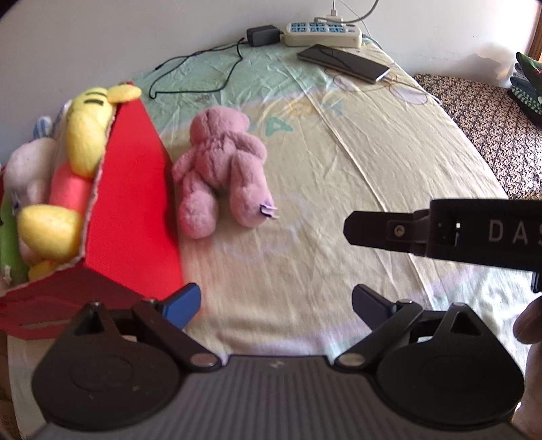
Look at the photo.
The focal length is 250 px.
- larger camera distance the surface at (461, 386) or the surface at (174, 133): the surface at (174, 133)
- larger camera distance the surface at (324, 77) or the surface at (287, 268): the surface at (324, 77)
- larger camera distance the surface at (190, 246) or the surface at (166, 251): the surface at (190, 246)
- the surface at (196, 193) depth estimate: 21.9 cm
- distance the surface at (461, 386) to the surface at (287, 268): 17.9 cm
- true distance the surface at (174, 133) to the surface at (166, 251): 20.4 cm
